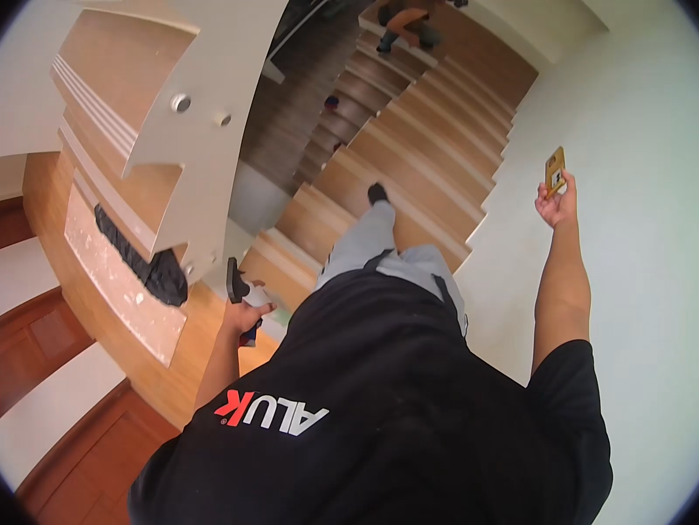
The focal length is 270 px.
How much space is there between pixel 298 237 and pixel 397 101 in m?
1.208

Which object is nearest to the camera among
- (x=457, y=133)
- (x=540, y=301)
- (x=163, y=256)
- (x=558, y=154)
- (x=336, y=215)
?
(x=540, y=301)

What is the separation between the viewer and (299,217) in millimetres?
1229

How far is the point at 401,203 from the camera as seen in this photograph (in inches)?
53.66

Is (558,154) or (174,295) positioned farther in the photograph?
(174,295)

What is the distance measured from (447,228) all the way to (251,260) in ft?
3.454

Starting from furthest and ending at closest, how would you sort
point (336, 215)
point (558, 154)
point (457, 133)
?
point (457, 133)
point (336, 215)
point (558, 154)

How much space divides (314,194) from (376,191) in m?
0.310

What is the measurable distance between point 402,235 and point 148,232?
1.119m

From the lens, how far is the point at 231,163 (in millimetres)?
674

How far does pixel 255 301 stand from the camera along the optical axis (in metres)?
0.576

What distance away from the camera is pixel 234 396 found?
20.1 cm

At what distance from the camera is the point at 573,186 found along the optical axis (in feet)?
1.329

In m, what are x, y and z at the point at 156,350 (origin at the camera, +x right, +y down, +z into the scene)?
(-1.079, 0.497, 1.158)

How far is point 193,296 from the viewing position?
1.015m

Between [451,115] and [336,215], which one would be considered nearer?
[336,215]

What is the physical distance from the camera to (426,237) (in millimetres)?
1394

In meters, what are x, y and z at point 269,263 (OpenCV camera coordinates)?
(-0.326, 0.004, 1.070)

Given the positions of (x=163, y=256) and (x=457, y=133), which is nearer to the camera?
(x=163, y=256)

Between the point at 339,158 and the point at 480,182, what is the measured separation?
98.7 cm

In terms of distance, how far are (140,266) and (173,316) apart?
1.288ft

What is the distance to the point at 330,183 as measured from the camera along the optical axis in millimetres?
1335

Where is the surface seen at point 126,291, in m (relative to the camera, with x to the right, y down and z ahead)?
(-1.187, 0.163, 1.064)
